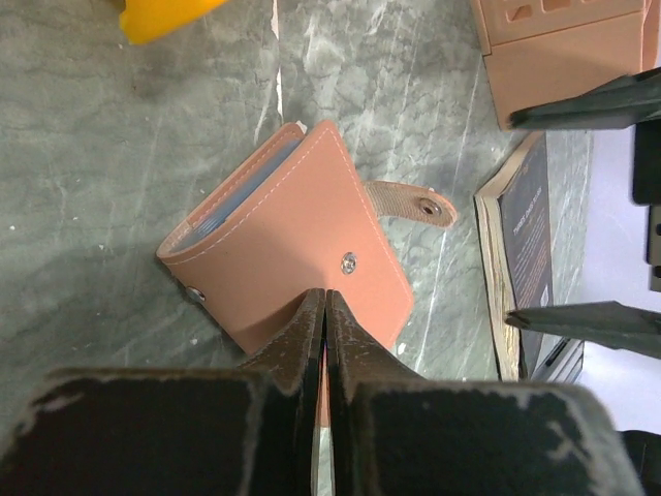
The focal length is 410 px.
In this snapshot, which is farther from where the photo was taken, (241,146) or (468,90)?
(468,90)

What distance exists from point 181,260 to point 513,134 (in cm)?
31.4

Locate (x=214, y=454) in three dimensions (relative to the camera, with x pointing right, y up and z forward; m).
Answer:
(-0.008, -0.015, 0.029)

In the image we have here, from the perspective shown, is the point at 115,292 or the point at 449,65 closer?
the point at 115,292

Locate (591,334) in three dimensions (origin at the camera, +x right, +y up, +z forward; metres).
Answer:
(0.100, -0.032, 0.152)

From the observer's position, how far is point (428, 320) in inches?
10.19

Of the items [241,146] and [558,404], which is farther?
[241,146]

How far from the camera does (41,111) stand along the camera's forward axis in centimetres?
9.8

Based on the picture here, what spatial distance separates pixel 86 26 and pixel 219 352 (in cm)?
10.6

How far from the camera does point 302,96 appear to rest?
0.16 metres

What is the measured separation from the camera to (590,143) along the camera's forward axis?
568 mm

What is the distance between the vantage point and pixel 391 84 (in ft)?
0.67

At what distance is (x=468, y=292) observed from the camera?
302mm

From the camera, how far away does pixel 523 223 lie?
1.091 ft

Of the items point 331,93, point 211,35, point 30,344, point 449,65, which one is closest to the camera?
point 30,344

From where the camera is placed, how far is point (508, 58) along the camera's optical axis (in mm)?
270

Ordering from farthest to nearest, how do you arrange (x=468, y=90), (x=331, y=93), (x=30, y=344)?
(x=468, y=90), (x=331, y=93), (x=30, y=344)

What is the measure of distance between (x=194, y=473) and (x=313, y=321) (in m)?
0.08

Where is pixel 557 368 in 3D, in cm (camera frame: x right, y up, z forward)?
(32.1, -16.6, 56.4)

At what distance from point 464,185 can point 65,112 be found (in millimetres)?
237

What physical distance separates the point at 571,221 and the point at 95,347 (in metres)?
0.58

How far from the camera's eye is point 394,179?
0.700 feet

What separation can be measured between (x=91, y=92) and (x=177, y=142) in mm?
26
